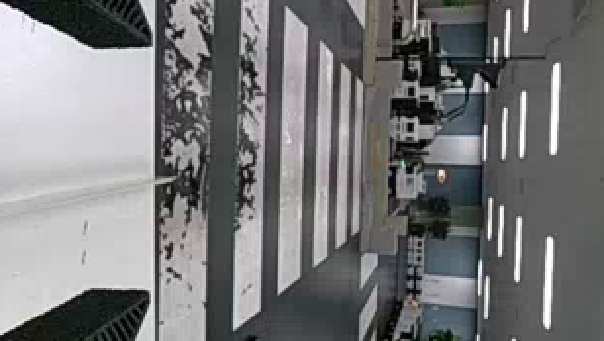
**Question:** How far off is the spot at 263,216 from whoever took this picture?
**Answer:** 304 cm or so.

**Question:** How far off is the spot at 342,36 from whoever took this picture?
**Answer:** 506 cm or so.

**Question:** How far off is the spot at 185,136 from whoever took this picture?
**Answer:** 208 cm or so.

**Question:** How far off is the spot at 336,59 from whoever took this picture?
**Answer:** 482 cm or so.

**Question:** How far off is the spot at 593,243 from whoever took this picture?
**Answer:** 424 cm or so.

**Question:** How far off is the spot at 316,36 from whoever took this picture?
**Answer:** 408 cm or so.

